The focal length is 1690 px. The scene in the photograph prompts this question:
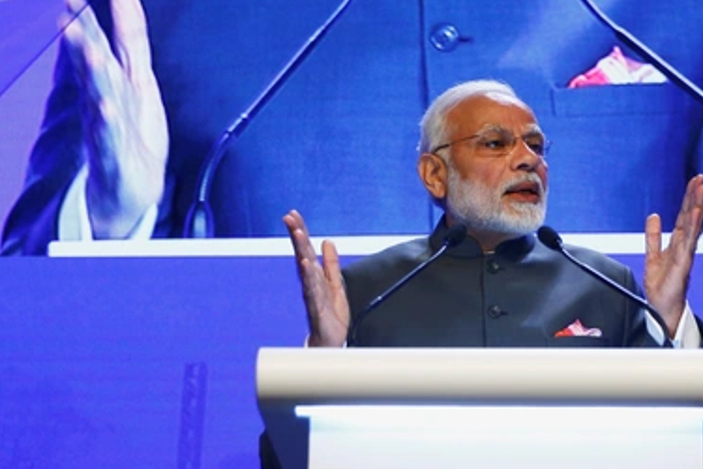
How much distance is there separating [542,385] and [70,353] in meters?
2.39

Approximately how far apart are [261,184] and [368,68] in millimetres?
369

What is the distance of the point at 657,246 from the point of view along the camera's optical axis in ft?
8.05

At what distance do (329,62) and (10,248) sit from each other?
858 mm

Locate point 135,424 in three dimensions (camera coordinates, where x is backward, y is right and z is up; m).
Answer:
(-3.98, -0.49, -0.44)

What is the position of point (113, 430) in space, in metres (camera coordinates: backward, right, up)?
(-3.98, -0.55, -0.45)

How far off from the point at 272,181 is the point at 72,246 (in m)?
0.50

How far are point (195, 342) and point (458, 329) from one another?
1.35 m

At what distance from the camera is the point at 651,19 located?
3919mm

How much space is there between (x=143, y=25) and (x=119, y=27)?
0.06 metres

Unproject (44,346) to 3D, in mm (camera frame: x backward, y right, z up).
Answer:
(-4034, -714, -258)

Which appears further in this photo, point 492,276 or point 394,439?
point 492,276

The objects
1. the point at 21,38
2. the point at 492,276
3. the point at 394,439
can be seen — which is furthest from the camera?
the point at 21,38

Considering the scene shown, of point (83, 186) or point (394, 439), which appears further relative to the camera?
point (83, 186)

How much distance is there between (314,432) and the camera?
1898mm

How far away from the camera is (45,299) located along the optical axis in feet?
13.3

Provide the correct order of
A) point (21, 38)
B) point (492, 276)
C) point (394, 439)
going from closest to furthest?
point (394, 439)
point (492, 276)
point (21, 38)

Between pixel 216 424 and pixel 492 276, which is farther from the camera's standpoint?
pixel 216 424

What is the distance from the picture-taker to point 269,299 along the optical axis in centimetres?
396

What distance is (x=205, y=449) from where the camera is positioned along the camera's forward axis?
3.94 metres

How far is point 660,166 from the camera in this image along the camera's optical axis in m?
3.82

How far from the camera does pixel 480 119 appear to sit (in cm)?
282

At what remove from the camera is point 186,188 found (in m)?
4.01
